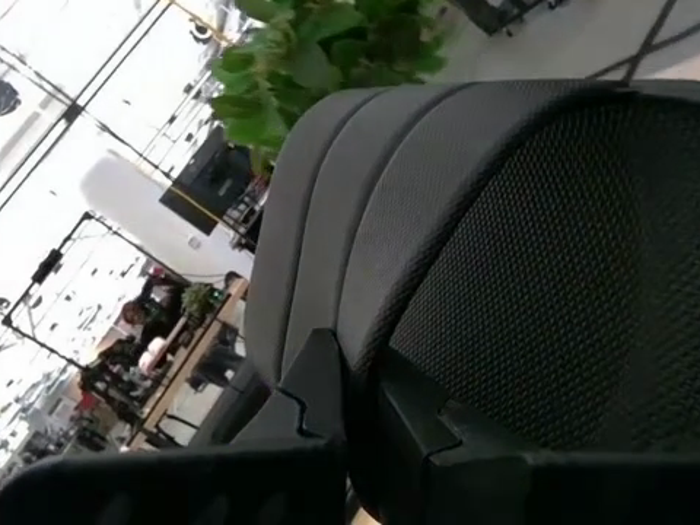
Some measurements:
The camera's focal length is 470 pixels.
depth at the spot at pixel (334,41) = 0.315 m
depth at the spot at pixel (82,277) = 3.213 m
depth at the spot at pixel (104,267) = 3.251 m
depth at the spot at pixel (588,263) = 0.124 m
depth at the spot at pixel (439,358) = 0.131 m
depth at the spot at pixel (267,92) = 0.334 m
